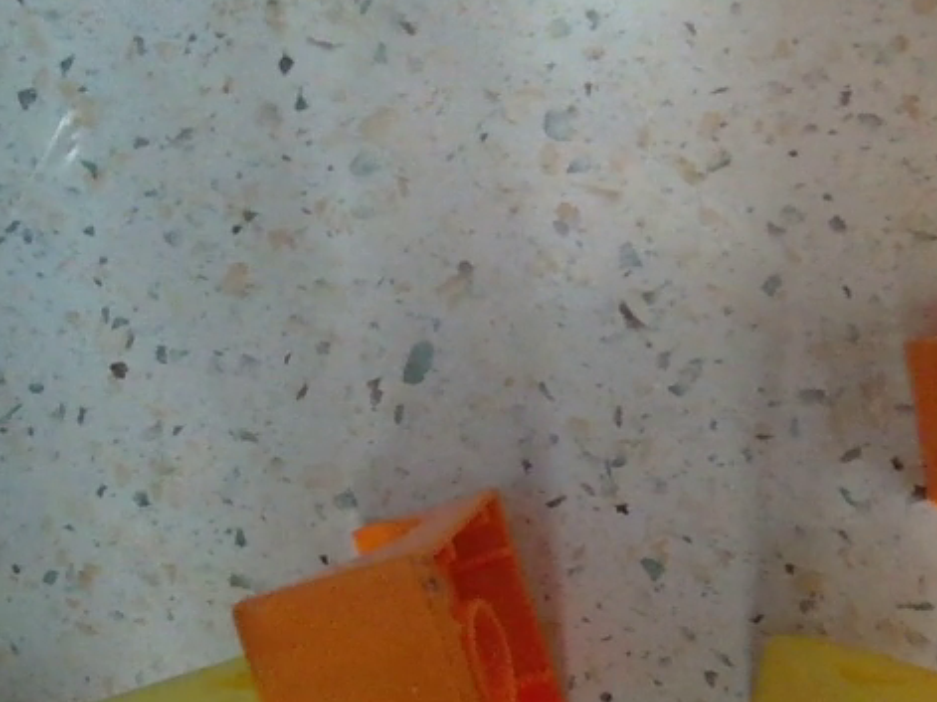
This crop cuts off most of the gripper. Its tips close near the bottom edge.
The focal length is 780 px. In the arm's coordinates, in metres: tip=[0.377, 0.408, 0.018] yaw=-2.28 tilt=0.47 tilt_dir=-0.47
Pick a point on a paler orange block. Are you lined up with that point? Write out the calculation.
Paler orange block: at (410, 697)
Spot straight below the gripper: (551, 676)
Error right in the picture ~ -0.008 m
Error up in the picture ~ 0.009 m (measured parallel to the ground, though from here the point appears below the landing spot)
Picture right, in the arm's axes = (cos(yaw), sin(yaw)) = (cos(-2.28), sin(-2.28)) = (-0.651, -0.759)
Picture up, in the arm's axes = (-sin(yaw), cos(yaw)) = (0.759, -0.651)
Move = error right * picture right + error up * picture up = -0.008 * (-0.651, -0.759) + 0.009 * (0.759, -0.651) = (0.012, 0.000) m
Goal = tip + move = (0.377, 0.408) + (0.012, 0.000) = (0.389, 0.408) m
Distance to move = sqrt(0.012**2 + 0.000**2) = 0.012 m
Lined up (within 0.02 m)? 0.012 < 0.02, so yes
